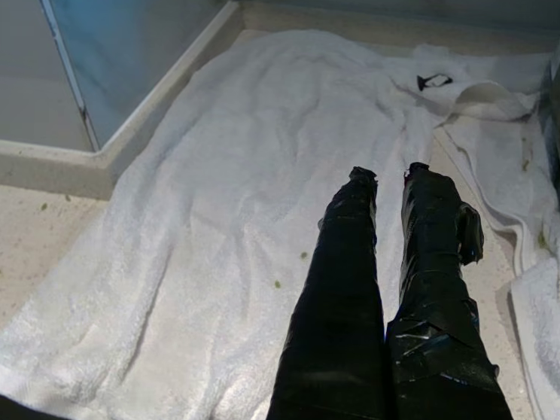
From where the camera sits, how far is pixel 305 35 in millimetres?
736

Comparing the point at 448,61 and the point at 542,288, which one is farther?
the point at 448,61

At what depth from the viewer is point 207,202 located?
481 millimetres

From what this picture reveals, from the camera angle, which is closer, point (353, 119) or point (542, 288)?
point (542, 288)

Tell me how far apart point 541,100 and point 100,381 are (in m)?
0.550

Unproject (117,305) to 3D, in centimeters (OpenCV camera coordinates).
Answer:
(-12.7, 7.5, 39.6)

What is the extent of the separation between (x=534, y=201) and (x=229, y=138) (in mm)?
324

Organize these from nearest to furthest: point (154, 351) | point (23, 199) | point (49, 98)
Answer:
point (154, 351) → point (49, 98) → point (23, 199)

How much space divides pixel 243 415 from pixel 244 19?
0.635m

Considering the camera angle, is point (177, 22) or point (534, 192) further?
point (177, 22)

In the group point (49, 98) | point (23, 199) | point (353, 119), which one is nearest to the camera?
point (49, 98)

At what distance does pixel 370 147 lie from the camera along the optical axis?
0.549 meters

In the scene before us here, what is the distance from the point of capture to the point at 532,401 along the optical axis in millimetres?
321

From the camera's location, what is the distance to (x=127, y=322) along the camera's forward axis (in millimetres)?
385

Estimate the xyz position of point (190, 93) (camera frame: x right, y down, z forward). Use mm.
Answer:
(-106, -137, 604)

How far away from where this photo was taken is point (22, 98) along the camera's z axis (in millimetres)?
453

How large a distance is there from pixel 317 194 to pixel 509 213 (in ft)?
0.609

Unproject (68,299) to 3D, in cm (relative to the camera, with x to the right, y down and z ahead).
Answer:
(-16.7, 7.2, 40.3)

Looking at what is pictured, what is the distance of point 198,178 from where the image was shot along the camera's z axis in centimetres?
50.5

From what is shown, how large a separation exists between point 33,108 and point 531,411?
470 mm

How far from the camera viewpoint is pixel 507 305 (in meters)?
0.380

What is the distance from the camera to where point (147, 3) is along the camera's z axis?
0.530 m

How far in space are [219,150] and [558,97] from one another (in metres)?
0.339
